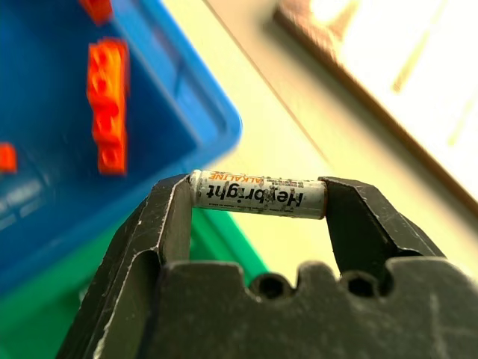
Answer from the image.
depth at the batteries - 10.2 centimeters
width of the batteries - 1.3 centimeters
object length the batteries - 4.7 centimeters
